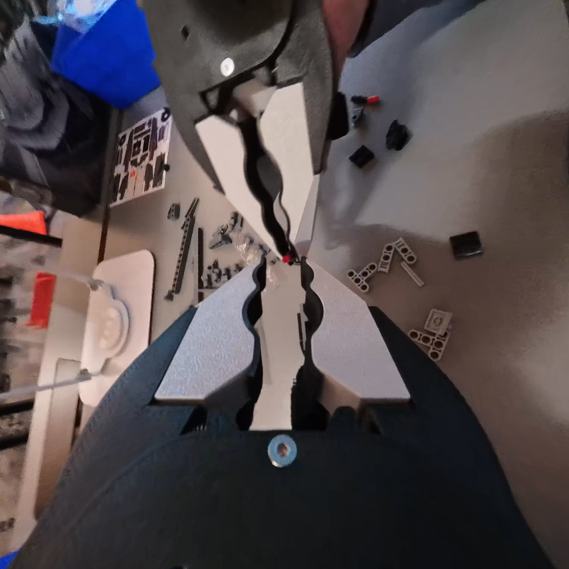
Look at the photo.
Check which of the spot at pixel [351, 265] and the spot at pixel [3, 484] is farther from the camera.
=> The spot at pixel [3, 484].
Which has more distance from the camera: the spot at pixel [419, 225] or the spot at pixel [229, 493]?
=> The spot at pixel [419, 225].
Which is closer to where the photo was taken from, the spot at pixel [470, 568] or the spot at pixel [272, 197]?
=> The spot at pixel [470, 568].
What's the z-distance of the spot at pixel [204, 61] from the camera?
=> 11.3 centimetres.
